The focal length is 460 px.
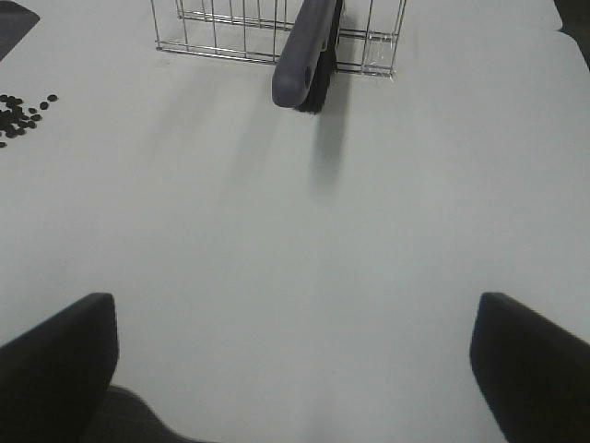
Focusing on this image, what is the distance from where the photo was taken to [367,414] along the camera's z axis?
0.318 m

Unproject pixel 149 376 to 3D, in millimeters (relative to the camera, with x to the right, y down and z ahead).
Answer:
(-103, 120, 328)

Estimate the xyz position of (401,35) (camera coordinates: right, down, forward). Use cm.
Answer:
(14.3, -22.9, 62.6)

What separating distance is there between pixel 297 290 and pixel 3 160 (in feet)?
1.034

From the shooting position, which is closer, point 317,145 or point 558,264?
point 558,264

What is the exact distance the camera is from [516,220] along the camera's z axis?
0.432 metres

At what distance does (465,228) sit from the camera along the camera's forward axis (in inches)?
16.64

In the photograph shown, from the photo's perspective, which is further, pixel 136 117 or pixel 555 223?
pixel 136 117

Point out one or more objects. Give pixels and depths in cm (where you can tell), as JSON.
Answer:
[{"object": "brush", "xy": [303, 46], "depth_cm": 36.5}, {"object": "wire rack", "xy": [230, 28]}]

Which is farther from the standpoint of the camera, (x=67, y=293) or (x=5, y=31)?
(x=5, y=31)

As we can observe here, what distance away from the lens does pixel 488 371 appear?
4.41 inches

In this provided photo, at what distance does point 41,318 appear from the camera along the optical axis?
0.351m

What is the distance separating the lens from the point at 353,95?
1.777 feet

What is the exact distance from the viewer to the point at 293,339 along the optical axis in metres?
0.349

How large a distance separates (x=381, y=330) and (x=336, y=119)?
9.76 inches

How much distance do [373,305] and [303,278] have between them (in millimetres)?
60

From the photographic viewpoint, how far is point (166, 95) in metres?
0.525

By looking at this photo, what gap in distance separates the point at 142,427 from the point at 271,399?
8.7 centimetres
